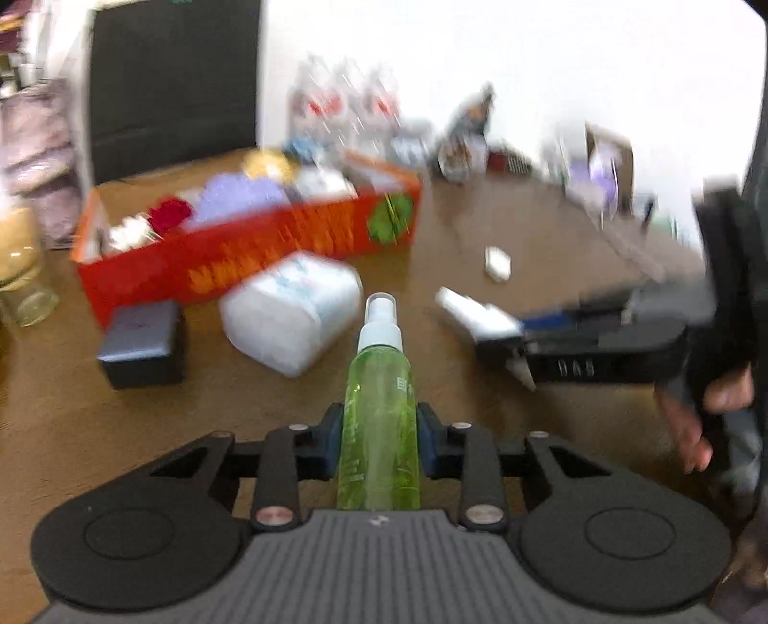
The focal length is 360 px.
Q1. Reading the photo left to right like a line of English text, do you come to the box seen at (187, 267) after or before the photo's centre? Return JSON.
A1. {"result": "before"}

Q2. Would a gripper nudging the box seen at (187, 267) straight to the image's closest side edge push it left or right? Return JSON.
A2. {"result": "left"}

